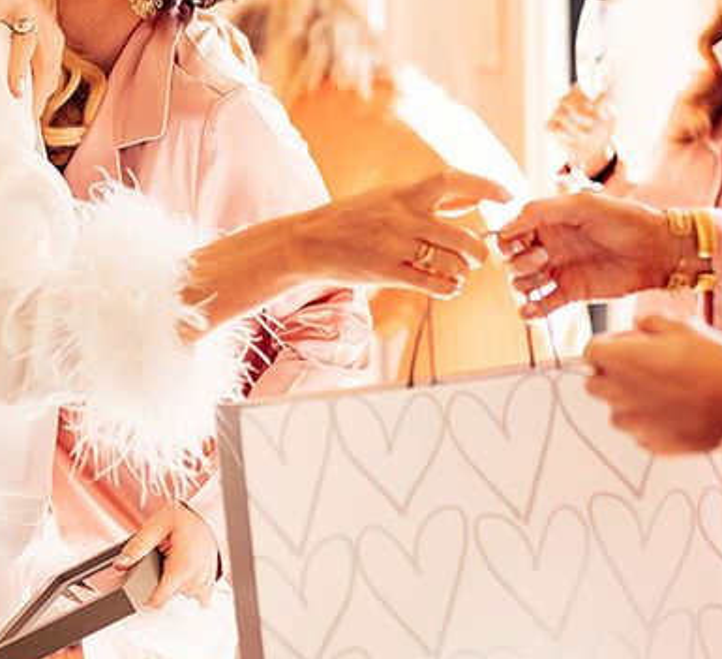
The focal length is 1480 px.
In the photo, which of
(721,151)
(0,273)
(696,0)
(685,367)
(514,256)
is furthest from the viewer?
(696,0)

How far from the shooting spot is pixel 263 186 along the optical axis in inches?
68.7

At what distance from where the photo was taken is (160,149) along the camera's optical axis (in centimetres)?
174

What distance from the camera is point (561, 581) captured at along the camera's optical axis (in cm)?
124

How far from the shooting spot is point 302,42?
10.0 ft

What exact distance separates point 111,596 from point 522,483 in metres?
0.38

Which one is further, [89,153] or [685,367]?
[89,153]

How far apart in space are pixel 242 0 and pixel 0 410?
2081 mm

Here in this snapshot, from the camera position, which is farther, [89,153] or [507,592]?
[89,153]

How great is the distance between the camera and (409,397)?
1207 mm

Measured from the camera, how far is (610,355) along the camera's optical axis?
1.10 metres

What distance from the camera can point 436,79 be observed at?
3.88m

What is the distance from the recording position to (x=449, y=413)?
122 centimetres

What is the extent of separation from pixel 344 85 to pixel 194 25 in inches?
46.0

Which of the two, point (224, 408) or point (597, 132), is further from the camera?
point (597, 132)

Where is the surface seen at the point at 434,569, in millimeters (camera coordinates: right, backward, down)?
(60, -1212, 195)

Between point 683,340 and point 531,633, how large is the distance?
0.31m

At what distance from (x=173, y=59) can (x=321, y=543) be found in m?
0.78

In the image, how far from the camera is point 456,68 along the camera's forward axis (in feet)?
12.5

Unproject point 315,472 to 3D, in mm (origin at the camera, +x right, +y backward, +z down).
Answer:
(-35, -1176, 112)

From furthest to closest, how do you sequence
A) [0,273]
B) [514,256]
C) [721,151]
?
1. [721,151]
2. [514,256]
3. [0,273]

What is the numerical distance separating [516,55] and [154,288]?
7.84ft

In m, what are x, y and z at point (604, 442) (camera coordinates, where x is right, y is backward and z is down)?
(0.21, -1.26, 0.10)
